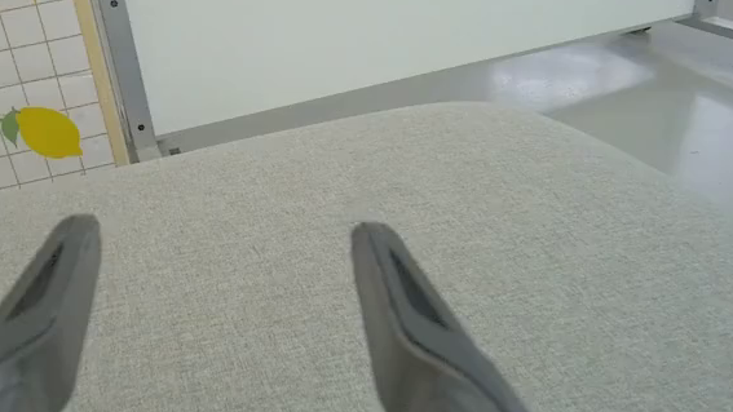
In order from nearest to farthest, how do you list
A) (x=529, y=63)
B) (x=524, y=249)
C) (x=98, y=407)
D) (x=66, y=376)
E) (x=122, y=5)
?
(x=66, y=376) < (x=98, y=407) < (x=524, y=249) < (x=122, y=5) < (x=529, y=63)

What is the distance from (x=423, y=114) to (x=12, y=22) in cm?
57.9

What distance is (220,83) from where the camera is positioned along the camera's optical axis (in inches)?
42.64

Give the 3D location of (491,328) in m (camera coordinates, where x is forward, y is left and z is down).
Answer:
(0.283, -0.049, 0.050)

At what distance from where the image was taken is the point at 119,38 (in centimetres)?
95.0

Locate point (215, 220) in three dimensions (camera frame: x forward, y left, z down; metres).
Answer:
(0.342, 0.081, 0.009)

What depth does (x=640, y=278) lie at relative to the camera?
1.059 feet

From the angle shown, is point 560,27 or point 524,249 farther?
point 560,27

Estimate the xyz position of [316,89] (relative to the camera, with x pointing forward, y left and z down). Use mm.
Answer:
(1167, 88, -210)

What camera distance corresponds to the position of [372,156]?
41.2cm

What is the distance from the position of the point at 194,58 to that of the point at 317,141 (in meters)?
0.687

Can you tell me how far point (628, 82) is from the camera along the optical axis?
137.3 cm

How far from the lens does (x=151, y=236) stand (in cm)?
32.7

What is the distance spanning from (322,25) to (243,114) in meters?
0.206

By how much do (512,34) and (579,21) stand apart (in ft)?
0.458

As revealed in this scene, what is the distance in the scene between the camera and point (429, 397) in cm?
8.4

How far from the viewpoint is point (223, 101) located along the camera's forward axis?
1102 mm

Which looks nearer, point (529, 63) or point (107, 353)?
point (107, 353)

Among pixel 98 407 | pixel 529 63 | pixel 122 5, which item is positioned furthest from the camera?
pixel 529 63

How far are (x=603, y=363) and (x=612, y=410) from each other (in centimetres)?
2.4

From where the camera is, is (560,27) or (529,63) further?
(529,63)

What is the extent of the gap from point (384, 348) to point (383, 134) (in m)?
0.356

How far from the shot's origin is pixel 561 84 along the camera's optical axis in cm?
137.5
